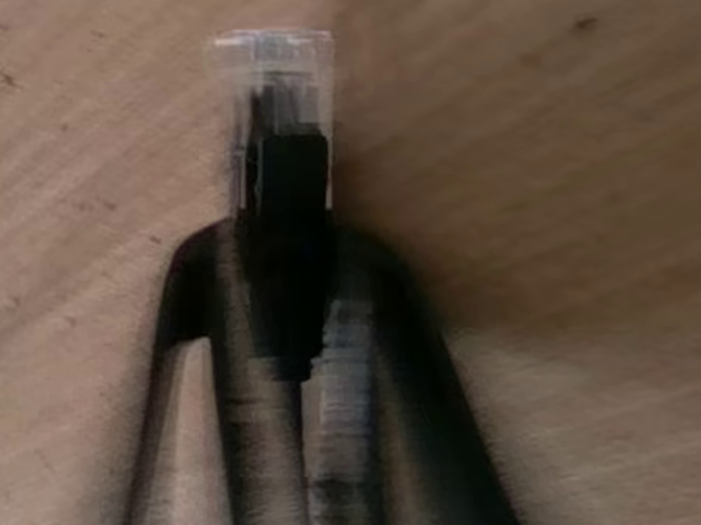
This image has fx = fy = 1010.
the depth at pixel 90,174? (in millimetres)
150 millimetres

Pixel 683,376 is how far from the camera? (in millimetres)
103 millimetres

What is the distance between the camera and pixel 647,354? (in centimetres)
10.5 centimetres

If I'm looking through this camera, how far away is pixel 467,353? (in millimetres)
115 millimetres

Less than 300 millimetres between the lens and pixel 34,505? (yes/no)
yes

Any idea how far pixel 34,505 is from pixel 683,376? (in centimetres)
10.8 centimetres

